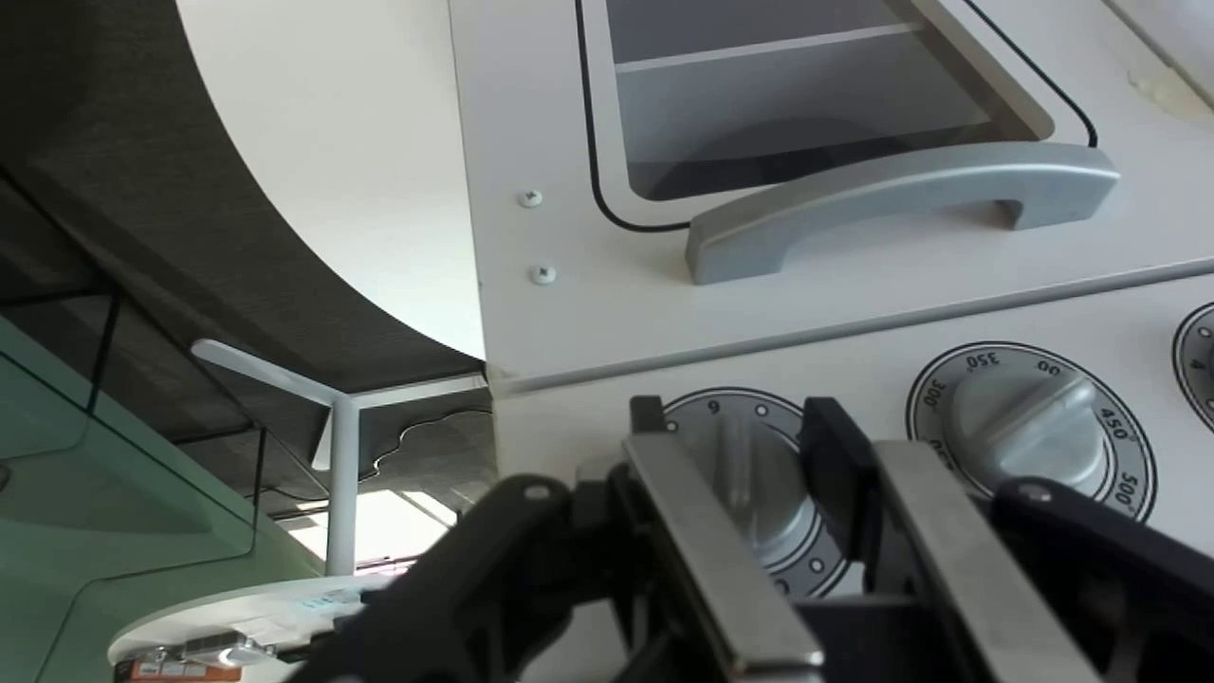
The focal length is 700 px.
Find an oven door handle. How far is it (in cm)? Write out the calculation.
Location: (900, 208)
Endpoints: (687, 239), (1114, 165)
Apparent span = √((1114 − 687)² + (239 − 165)²) = 433 px
Real span ≈ 12.4 cm
Distance from the camera = focal length × real span ÷ apparent span = 700 × 12.4 ÷ 433 = 20.0 cm
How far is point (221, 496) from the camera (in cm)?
193.2
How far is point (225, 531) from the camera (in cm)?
194.5
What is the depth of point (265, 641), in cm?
165.4
